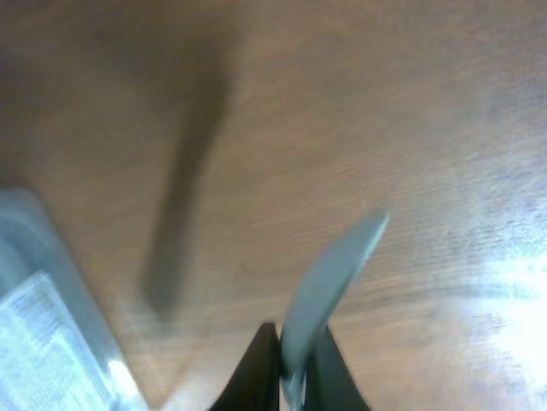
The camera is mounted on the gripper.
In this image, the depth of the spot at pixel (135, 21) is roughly fifteen centimetres.
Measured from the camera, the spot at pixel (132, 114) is seventeen centimetres away.
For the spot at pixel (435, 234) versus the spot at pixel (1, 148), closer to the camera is the spot at pixel (435, 234).
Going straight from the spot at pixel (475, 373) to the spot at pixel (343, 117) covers fourteen centimetres.
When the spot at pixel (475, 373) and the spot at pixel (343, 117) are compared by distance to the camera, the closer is the spot at pixel (343, 117).
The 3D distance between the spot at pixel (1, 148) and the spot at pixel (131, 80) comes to eight centimetres.
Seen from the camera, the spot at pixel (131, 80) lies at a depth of sixteen centimetres.
